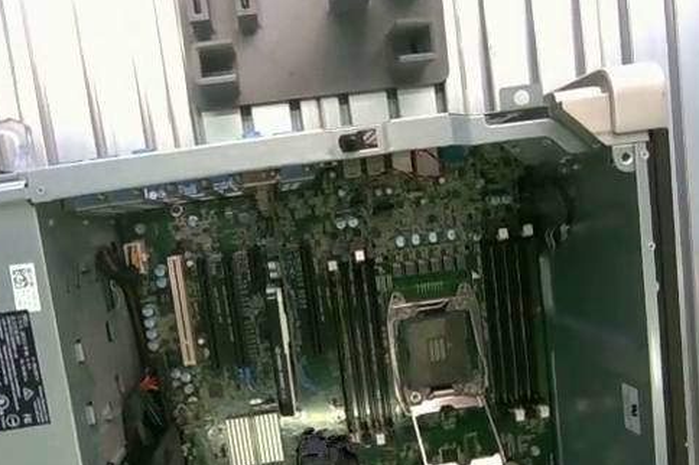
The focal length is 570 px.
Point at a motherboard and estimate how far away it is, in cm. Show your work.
Pixel: (341, 306)
Opposite edges: (144, 359), (542, 328)
Size in pixels = √((542 - 144)² + (359 - 328)²) = 399 px
Physical size ≈ 32.2 cm
Distance = focal length × physical size / size in pixels = 570 × 32.2 / 399 = 46.0 cm
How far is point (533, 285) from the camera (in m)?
0.46
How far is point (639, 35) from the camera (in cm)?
46.6
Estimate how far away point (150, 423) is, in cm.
41.9
